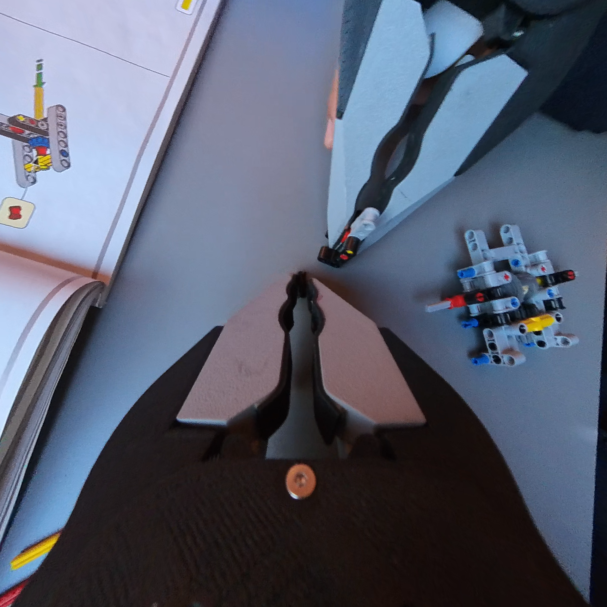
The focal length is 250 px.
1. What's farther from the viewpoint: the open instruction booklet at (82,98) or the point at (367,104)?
The open instruction booklet at (82,98)
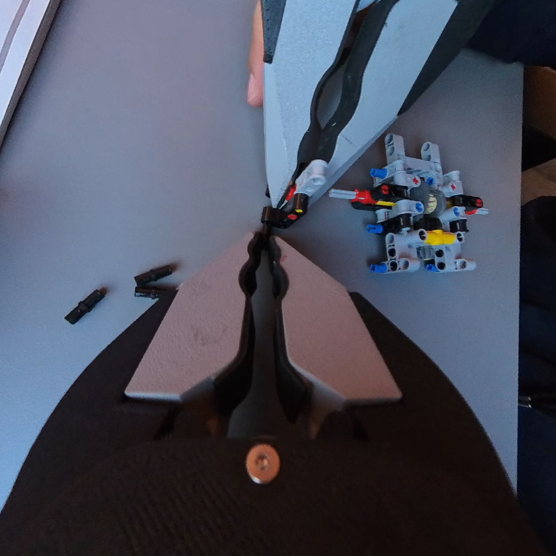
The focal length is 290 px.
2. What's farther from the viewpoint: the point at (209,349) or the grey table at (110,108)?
The grey table at (110,108)
